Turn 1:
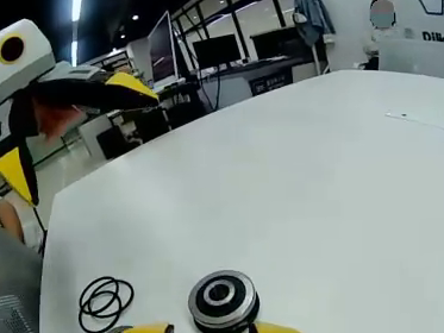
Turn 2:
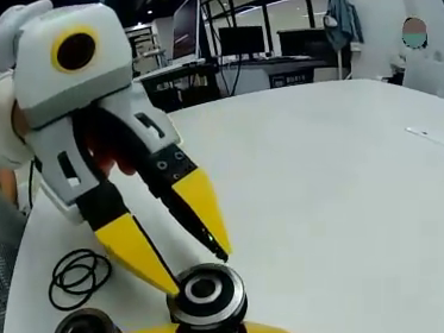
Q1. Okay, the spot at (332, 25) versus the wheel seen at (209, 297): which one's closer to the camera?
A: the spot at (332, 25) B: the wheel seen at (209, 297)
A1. B

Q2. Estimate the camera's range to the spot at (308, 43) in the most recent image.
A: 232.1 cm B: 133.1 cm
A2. A

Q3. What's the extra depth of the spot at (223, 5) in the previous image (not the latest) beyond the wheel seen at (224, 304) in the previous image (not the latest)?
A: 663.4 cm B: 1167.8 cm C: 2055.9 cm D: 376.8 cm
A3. D

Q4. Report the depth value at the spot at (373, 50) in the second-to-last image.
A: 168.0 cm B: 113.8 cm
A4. A

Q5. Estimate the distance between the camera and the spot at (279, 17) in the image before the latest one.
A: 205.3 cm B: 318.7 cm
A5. B

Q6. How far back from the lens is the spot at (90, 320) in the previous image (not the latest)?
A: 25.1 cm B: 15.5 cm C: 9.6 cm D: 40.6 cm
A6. B

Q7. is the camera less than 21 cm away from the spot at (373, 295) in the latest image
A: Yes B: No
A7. A

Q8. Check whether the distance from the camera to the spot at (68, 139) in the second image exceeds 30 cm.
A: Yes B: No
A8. B

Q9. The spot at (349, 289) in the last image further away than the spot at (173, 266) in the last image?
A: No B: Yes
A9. A

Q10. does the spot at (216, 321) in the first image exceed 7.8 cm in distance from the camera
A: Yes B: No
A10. A

